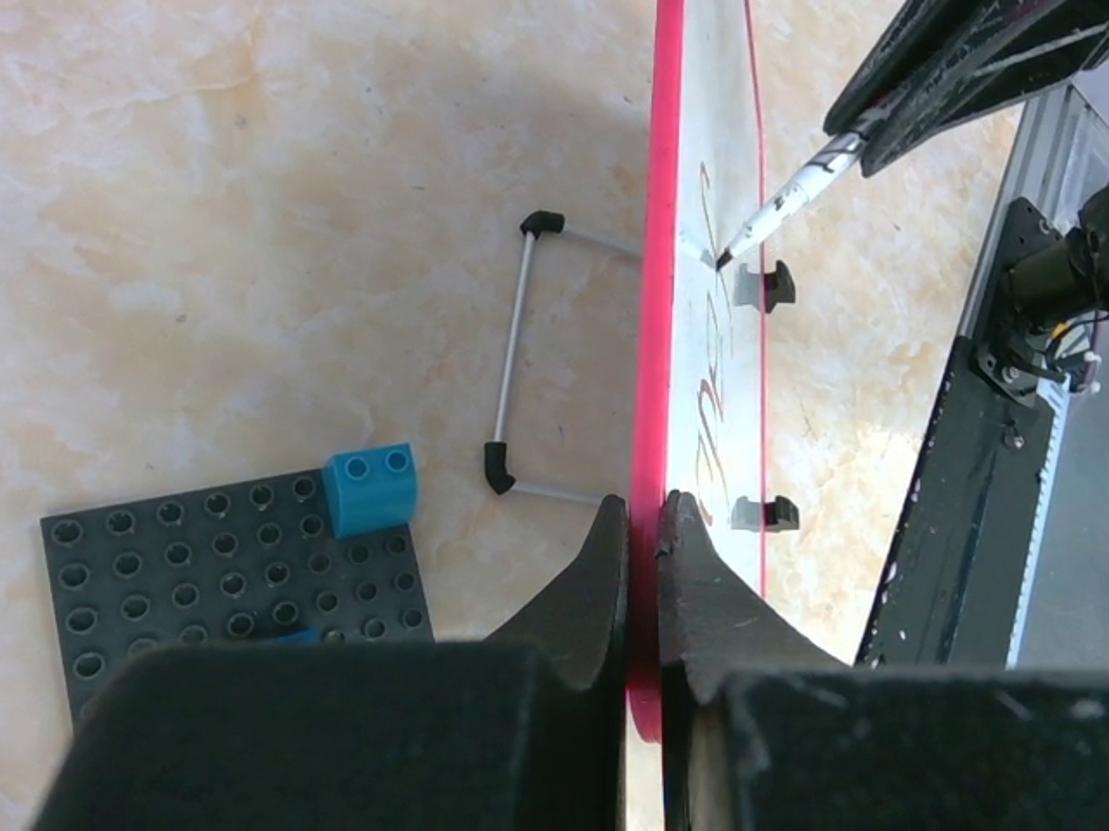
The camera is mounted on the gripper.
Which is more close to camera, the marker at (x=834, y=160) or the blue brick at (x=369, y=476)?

The marker.

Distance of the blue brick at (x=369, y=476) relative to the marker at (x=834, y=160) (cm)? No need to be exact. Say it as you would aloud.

Twenty-one centimetres.

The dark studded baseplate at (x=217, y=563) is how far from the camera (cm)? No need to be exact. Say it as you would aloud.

Twenty-nine centimetres.

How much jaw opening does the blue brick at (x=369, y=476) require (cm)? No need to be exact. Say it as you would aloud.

Three centimetres.

